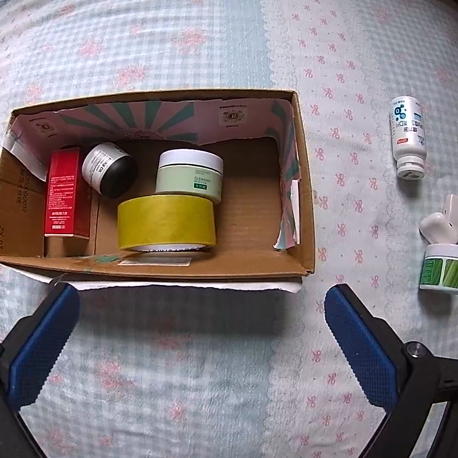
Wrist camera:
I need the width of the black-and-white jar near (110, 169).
roughly 6.2 centimetres
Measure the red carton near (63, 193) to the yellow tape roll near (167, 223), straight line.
roughly 14.5 centimetres
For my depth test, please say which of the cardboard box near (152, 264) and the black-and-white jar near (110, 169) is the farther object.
the black-and-white jar
